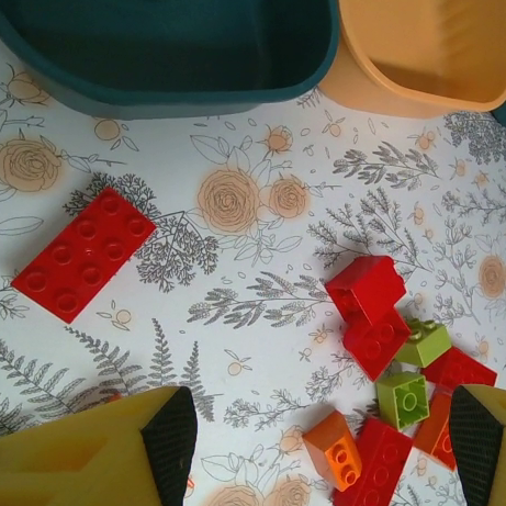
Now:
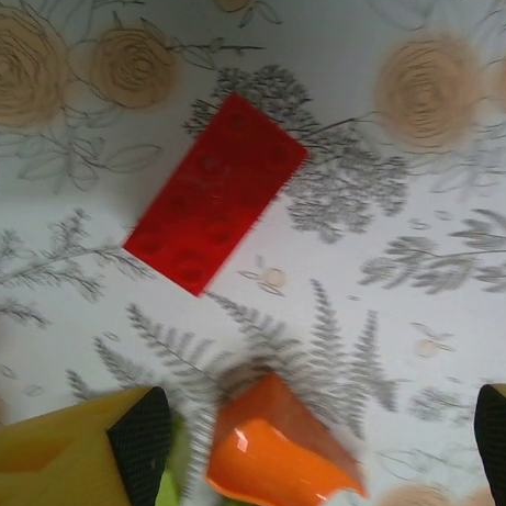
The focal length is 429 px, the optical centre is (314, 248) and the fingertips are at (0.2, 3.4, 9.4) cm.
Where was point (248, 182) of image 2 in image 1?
[115, 242]
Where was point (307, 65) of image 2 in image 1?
[154, 176]
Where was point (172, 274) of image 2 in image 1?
[51, 306]
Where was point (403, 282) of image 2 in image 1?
[217, 320]
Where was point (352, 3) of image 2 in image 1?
[184, 145]
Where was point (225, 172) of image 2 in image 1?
[98, 236]
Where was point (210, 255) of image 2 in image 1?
[83, 291]
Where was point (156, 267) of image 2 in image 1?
[38, 300]
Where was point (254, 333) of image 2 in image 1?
[104, 361]
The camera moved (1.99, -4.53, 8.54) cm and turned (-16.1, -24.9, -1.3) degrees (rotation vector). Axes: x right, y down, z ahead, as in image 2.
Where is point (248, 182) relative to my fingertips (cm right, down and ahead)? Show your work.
In image 1: (115, 242)
Lens distortion: small
Corrected for the turn = (115, 242) rotated by (16.1, 24.9, 1.3) degrees = (313, 120)
Shift in x = 313 - 248 = 65 px
Pixels from centre = 313 - 314 = -1 px
Depth = (focal length · move right - pixels from centre · move ahead) / shift = (429 · 1.99 - (-1) · 8.54) / 65 = (853.71 - (-8.54)) / 65 = 862.25 / 65 = 13.3 cm
Right of the camera = (x - centre x) · depth / focal length = (248 - 314) · 13.3 / 429 = -2.0 cm
Down from the camera = (y - centre y) · depth / focal length = (182 - 248) · 13.3 / 429 = -2.0 cm
Offset = (right, down, depth) - fingertips = (-2.0, -2.0, 13.3) - (0.2, 3.4, 9.4) = (-2.2, -5.4, 3.9) cm
Between the fingers? no
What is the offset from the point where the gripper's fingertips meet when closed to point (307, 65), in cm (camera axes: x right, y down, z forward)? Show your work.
In image 1: (154, 176)
Lens distortion: small
Corrected for the turn = (154, 176) rotated by (16.1, 24.9, 1.3) degrees = (346, 48)
Shift in x = 346 - 307 = 39 px
Pixels from centre = 346 - 314 = 32 px
Depth = (focal length · move right - pixels from centre · move ahead) / shift = (429 · 1.99 - 32 · 8.54) / 39 = (853.71 - 273.28) / 39 = 580.43 / 39 = 14.9 cm
Right of the camera = (x - centre x) · depth / focal length = (307 - 314) · 14.9 / 429 = -0.2 cm
Down from the camera = (y - centre y) · depth / focal length = (65 - 248) · 14.9 / 429 = -6.4 cm
Offset = (right, down, depth) - fingertips = (-0.2, -6.4, 14.9) - (0.2, 3.4, 9.4) = (-0.4, -9.8, 5.5) cm
Between the fingers? no
